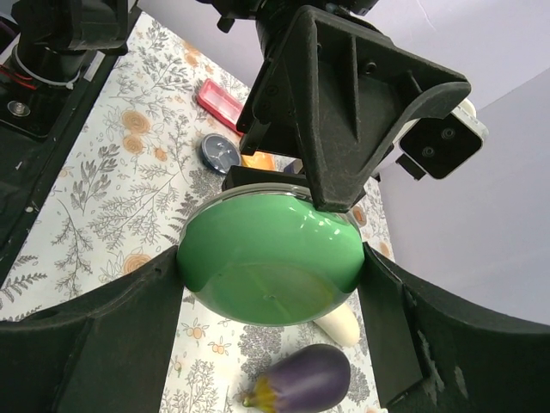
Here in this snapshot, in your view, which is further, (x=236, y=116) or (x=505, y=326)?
(x=236, y=116)

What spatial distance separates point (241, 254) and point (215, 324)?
0.338m

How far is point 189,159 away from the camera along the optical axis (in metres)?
0.508

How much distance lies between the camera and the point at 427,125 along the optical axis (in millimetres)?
223

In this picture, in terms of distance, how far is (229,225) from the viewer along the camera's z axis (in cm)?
10.7

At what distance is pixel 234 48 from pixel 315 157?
67.2 cm

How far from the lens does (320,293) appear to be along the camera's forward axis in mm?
123

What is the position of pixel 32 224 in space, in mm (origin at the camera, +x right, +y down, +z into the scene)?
(-240, 14, 330)

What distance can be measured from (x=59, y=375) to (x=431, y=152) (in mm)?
234

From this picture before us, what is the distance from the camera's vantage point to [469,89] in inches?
6.64

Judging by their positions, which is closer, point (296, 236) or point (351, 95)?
point (296, 236)

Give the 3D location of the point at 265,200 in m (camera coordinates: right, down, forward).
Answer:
(-0.003, -0.003, 0.107)

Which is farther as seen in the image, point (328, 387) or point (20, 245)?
point (328, 387)

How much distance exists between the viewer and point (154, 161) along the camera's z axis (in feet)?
1.517

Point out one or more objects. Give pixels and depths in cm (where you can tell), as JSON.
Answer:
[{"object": "orange container", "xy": [259, 160]}, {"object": "blue container", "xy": [221, 154], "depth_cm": 54.0}]

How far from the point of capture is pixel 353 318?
525 millimetres

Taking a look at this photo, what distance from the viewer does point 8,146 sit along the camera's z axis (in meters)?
0.347

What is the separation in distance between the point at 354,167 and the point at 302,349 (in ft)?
1.218
